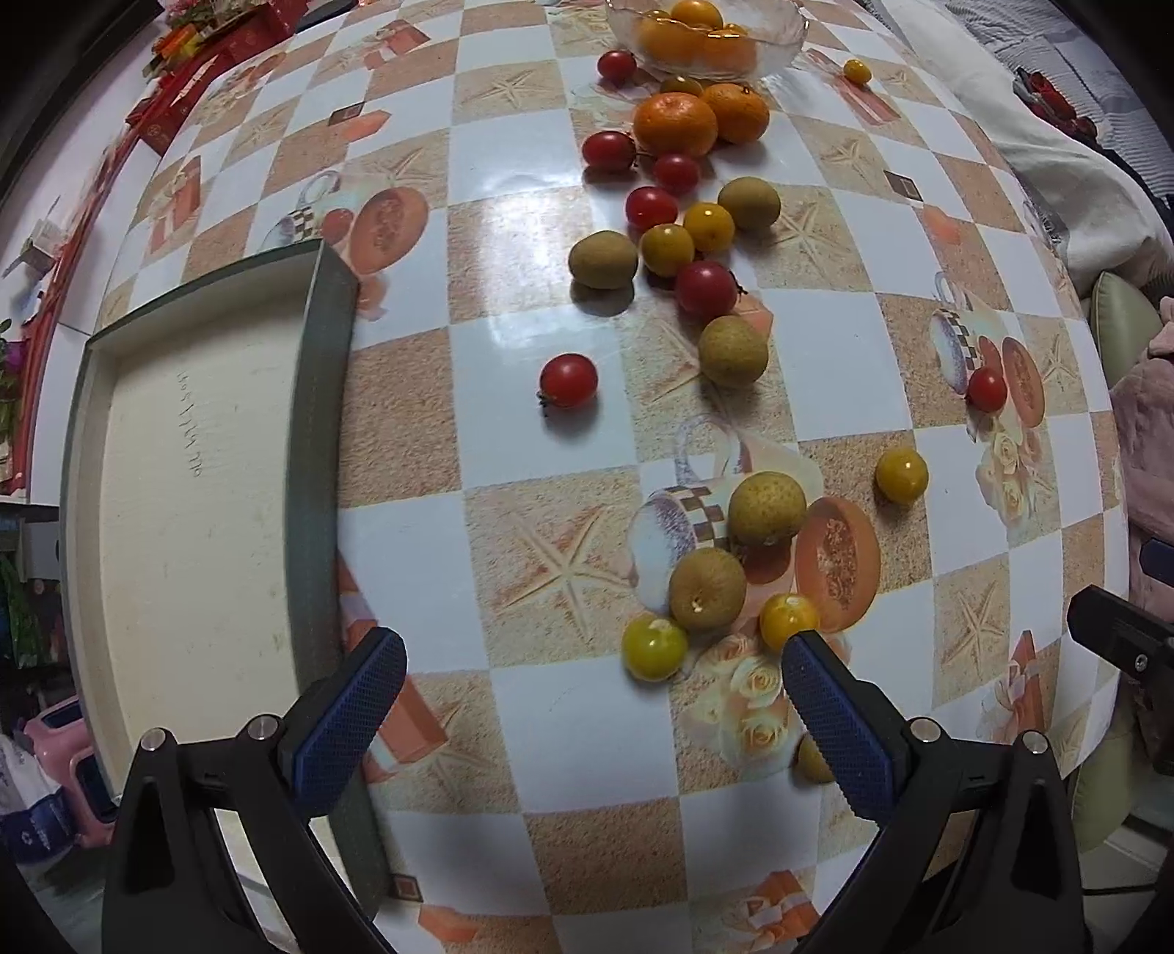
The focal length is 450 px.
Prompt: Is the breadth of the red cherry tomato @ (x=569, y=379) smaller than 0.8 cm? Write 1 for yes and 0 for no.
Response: 0

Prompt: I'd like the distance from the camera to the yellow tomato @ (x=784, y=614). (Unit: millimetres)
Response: 141

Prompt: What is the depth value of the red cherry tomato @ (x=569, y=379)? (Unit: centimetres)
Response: 15

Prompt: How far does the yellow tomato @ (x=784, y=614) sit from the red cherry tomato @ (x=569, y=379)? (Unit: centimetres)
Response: 11

